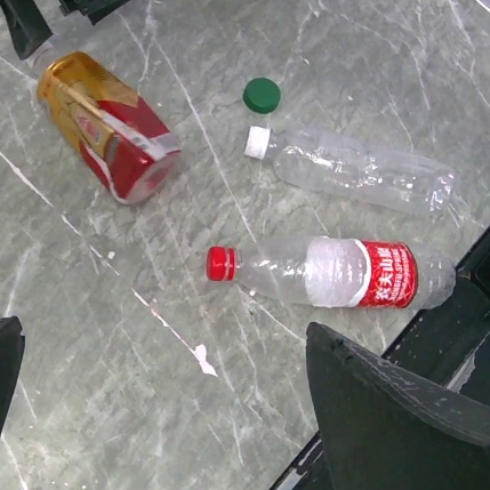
- Which direction, as seen by the camera, would carry the short bottle at pixel x=396, y=179 away from the green cap at pixel x=263, y=94 rather than toward it: right or left?
- Right.
- The arm nudges the short bottle at pixel x=396, y=179 directly toward the green cap at pixel x=263, y=94. In which image direction does the short bottle at pixel x=396, y=179 move, right or left?
- Left.
